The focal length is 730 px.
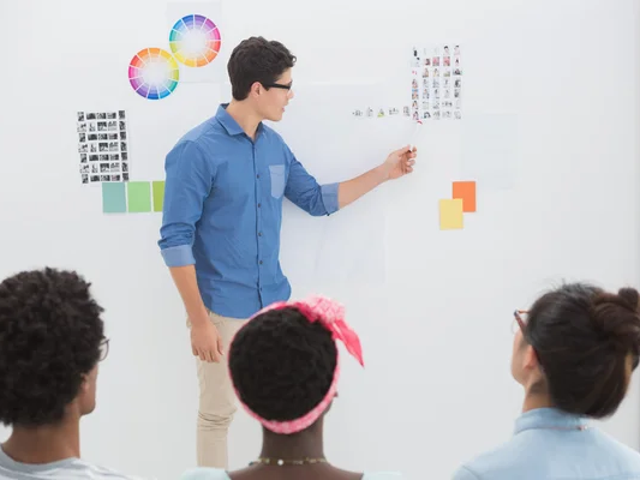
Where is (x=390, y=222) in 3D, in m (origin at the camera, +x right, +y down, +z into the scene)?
(0.25, -0.06, 2.63)

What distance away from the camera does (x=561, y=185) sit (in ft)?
8.65

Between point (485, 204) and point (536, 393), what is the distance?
133cm

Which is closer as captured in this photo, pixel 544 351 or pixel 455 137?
pixel 544 351

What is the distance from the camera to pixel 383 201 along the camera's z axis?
262 centimetres

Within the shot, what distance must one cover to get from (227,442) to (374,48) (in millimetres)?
1500

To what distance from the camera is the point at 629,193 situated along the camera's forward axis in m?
2.65

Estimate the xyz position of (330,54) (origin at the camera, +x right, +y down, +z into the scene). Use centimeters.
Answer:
(4, -65, 256)

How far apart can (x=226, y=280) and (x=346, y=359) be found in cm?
58

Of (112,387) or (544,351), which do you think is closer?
(544,351)

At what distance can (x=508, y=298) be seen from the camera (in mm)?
2669

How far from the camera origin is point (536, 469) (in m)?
1.27

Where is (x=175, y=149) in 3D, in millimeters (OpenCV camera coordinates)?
(-452, -285, 2308)

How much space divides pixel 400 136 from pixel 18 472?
1757 millimetres

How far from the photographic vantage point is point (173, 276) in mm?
2294

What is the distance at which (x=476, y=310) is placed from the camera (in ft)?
8.76

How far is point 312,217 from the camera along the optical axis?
2635mm

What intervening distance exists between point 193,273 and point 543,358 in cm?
125

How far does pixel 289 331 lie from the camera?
4.03 ft

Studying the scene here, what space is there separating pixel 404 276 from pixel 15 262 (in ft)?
4.62

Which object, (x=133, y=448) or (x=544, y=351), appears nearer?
(x=544, y=351)
